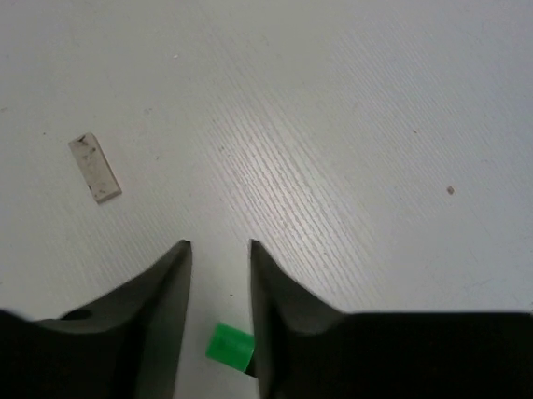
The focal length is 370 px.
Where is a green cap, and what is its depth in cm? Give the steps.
Pixel: (231, 345)
Edges: (225, 363), (239, 330)
Apparent span = √((239 - 225)² + (363 - 330)²) = 36 px
Actual span ≈ 2.6 cm
Depth = focal length · actual span / apparent span = 370 · 2.6 / 36 = 26.7 cm
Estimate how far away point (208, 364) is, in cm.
27.9
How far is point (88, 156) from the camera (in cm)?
29.9
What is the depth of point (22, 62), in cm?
31.3
